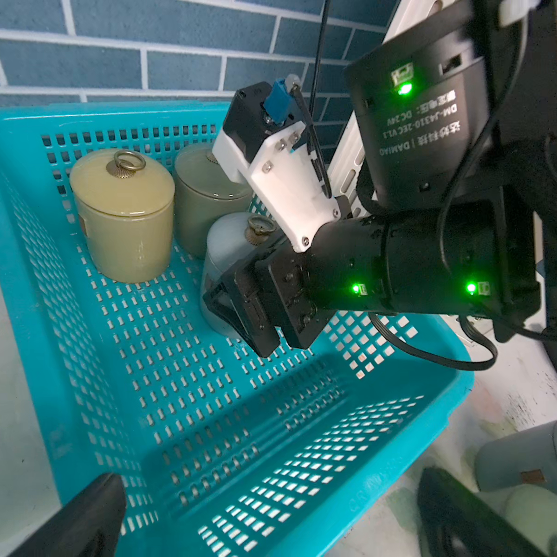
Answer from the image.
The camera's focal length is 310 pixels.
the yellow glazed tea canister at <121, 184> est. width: 7.7 cm
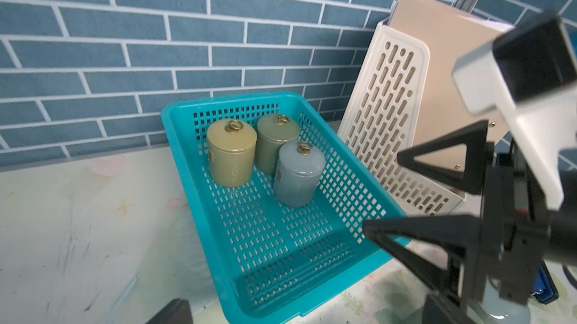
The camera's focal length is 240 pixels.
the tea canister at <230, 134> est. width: 7.3 cm
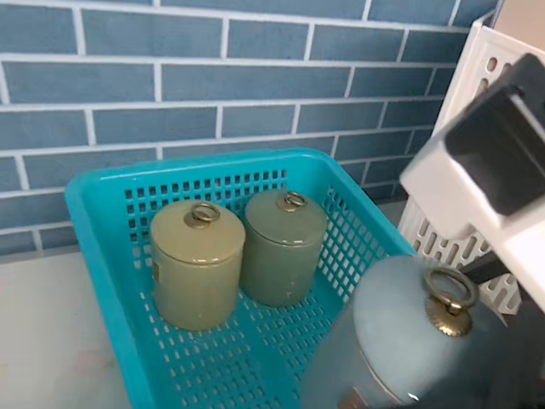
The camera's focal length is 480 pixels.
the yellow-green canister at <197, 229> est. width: 7.3 cm
